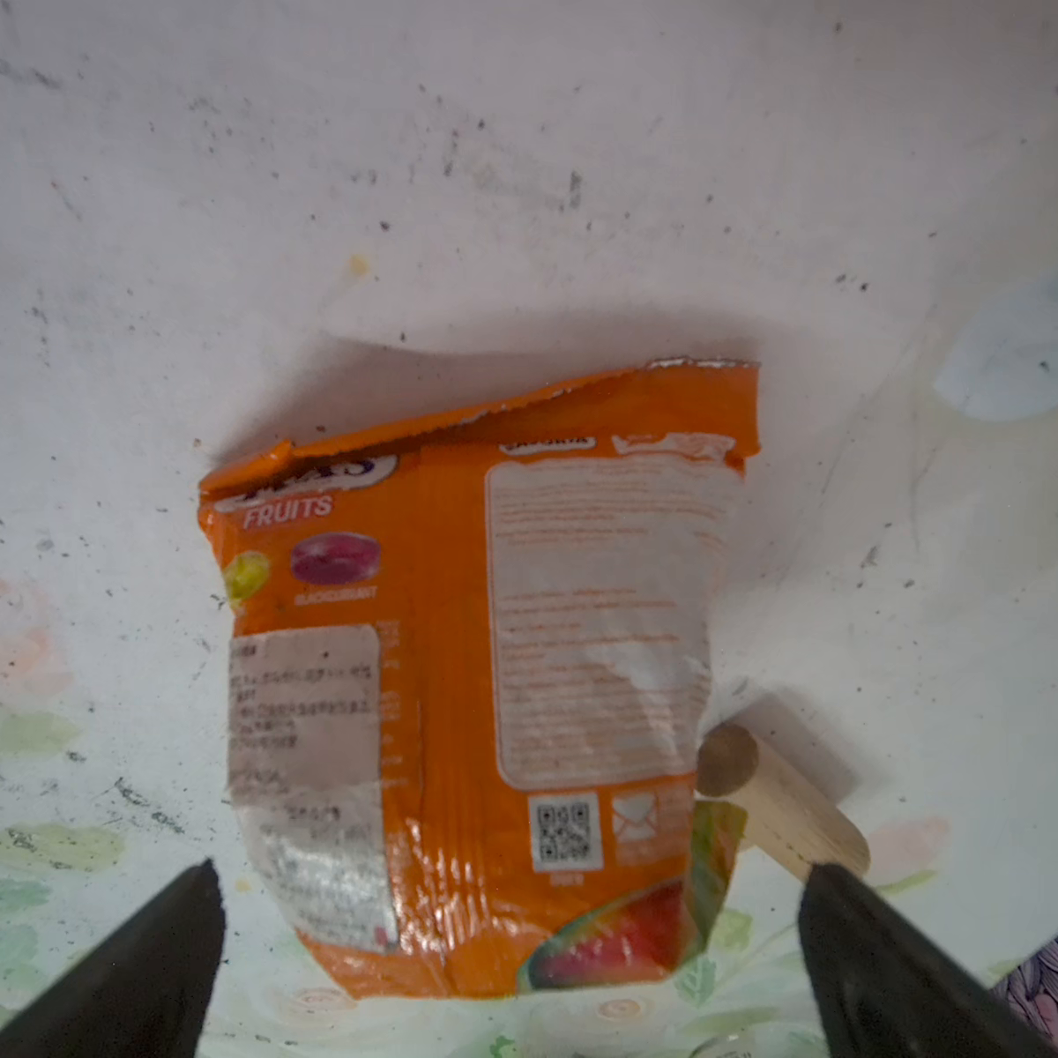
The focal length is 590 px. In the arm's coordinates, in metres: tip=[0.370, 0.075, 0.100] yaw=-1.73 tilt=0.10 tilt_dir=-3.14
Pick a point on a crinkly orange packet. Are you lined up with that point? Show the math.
Crinkly orange packet: at (473, 563)
Going straight down, the gripper lands at: (505, 859)
Offset right in the picture ≈ -0.005 m
Offset up in the picture ≈ 0.032 m
Picture right, in the arm's axes = (cos(yaw), sin(yaw)) = (cos(-1.73), sin(-1.73)) = (-0.159, -0.987)
Picture up, in the arm's axes = (-sin(yaw), cos(yaw)) = (0.987, -0.159)
Move = offset right × picture right + offset up × picture up = -0.005 × (-0.159, -0.987) + 0.032 × (0.987, -0.159) = (0.032, 0.000) m
Goal = tip + move = (0.370, 0.075) + (0.032, 0.000) = (0.402, 0.075) m
Length of the move = √(0.032² + 0.000²) = 0.032 m
Lined up (within 0.02 m)? 0.032 ≥ 0.02, so no
